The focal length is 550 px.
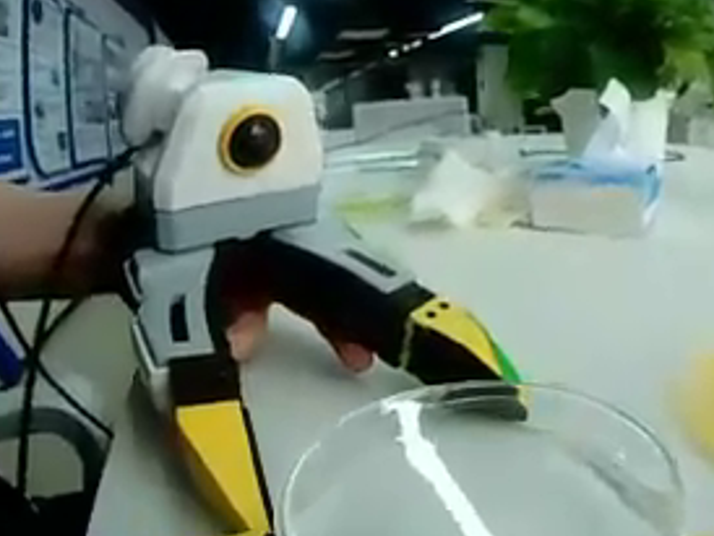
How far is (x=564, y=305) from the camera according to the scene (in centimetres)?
28.5

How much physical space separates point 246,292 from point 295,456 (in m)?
0.091

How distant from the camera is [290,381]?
245mm

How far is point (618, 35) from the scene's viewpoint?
1.761 feet

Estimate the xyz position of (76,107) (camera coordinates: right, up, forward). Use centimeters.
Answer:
(-201.7, 108.4, 340.7)

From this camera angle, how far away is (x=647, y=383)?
192 mm

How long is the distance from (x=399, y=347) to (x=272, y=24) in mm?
6260

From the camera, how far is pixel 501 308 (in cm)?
29.4

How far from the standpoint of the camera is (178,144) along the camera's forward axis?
0.201m

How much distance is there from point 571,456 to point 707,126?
466.6 centimetres

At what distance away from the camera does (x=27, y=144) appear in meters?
2.585

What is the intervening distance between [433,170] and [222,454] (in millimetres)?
427

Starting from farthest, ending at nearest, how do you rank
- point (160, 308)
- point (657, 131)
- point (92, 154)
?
point (92, 154)
point (657, 131)
point (160, 308)

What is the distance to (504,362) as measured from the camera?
0.648 ft

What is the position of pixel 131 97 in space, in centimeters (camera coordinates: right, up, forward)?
(-9.5, 6.8, 20.6)

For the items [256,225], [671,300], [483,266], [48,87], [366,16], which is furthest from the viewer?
[366,16]

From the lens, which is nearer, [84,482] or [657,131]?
[84,482]

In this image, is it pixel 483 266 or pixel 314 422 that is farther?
pixel 483 266

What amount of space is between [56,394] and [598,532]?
420 mm

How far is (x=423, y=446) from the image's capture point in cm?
15.8

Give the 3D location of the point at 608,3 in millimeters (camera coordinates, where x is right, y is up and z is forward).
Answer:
(270, 308, 531)

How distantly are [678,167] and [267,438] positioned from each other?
0.864m

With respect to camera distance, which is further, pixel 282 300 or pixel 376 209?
pixel 376 209
